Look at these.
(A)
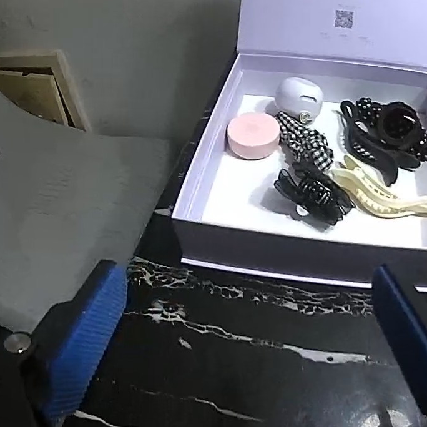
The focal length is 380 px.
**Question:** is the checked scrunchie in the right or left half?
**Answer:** Right.

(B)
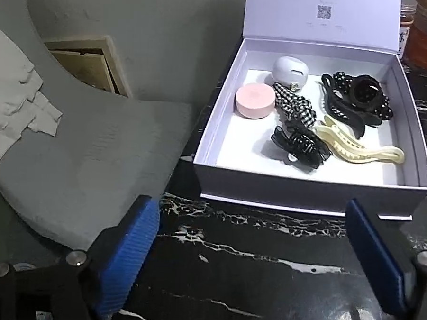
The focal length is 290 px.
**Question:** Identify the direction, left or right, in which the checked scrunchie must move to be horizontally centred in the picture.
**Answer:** Left.

